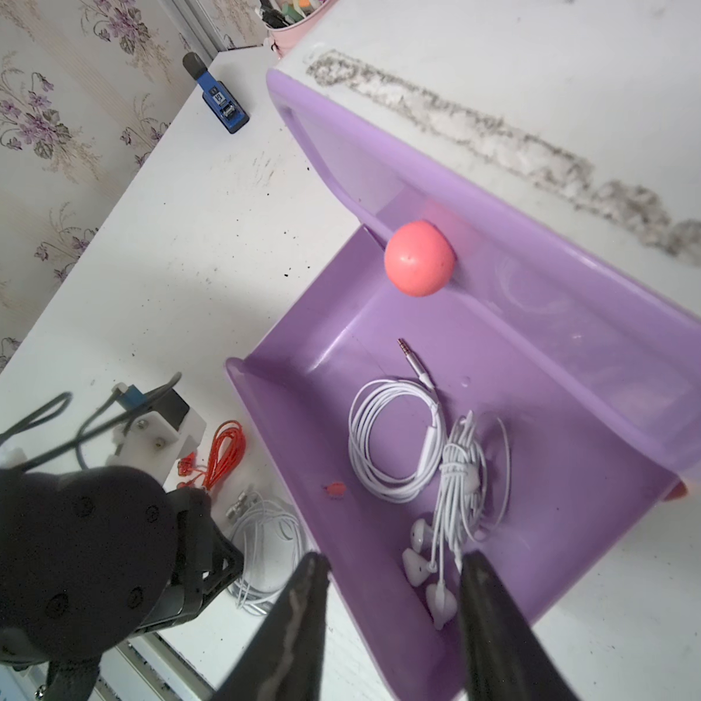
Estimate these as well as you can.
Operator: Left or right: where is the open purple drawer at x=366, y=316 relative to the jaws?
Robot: left
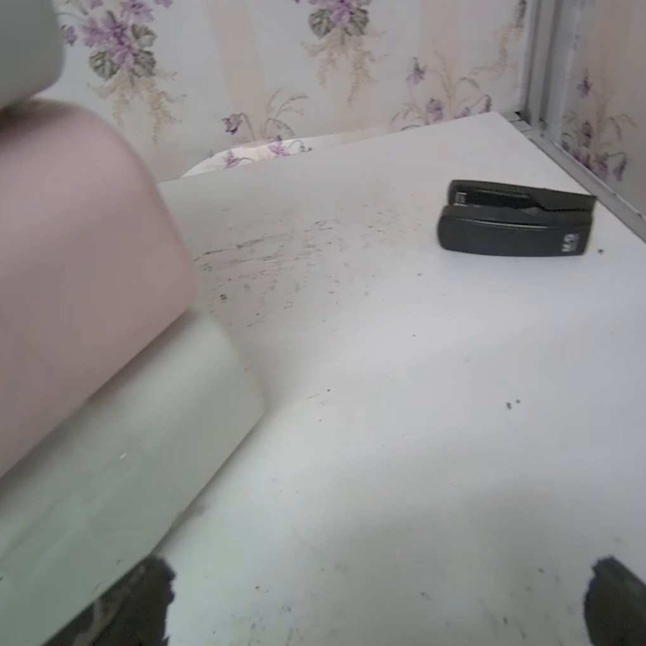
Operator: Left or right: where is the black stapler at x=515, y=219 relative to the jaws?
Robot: right
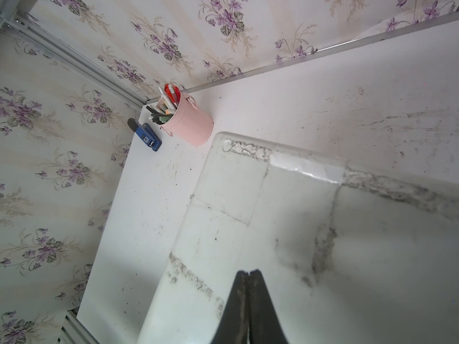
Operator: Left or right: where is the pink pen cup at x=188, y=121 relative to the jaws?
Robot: left
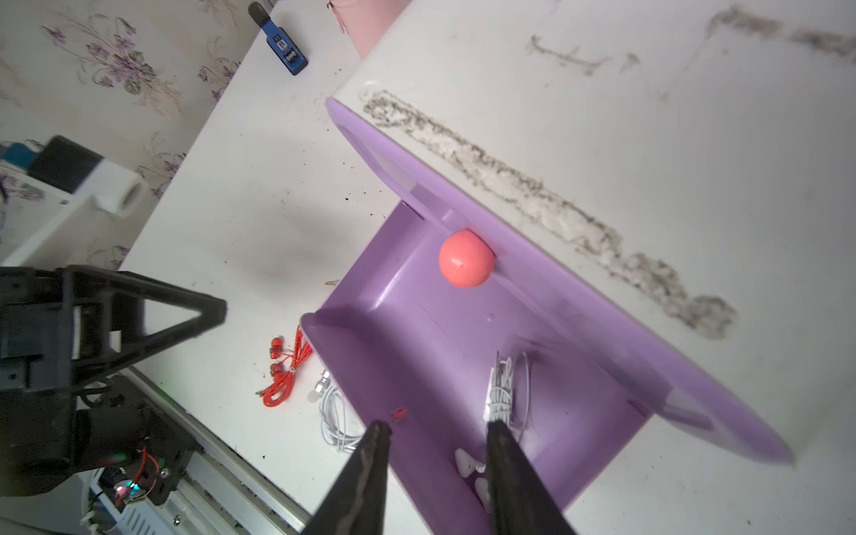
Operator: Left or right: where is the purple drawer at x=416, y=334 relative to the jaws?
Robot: left
